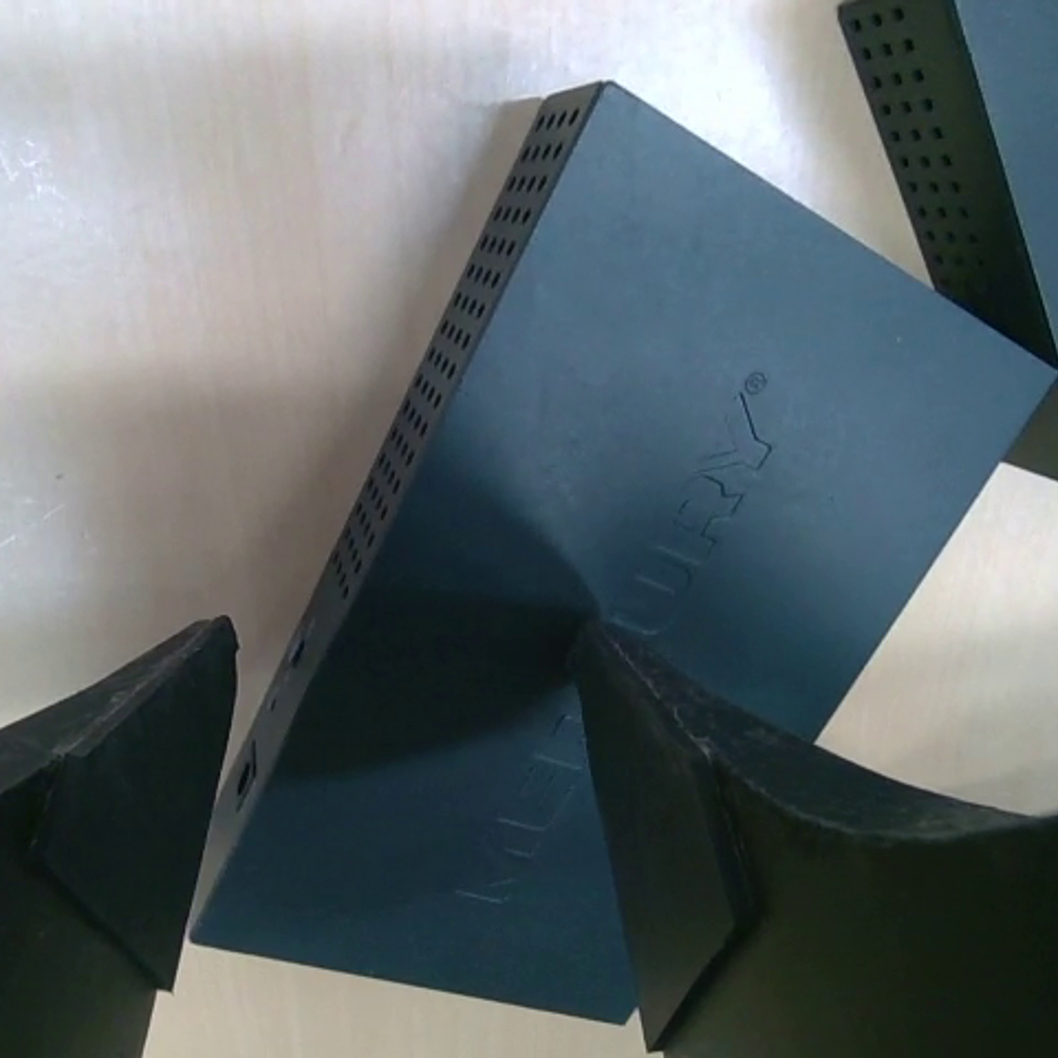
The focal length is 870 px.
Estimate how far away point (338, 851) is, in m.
0.156
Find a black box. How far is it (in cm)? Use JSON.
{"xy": [693, 424], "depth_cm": 13.8}
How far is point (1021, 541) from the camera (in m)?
0.194
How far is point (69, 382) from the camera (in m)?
0.140
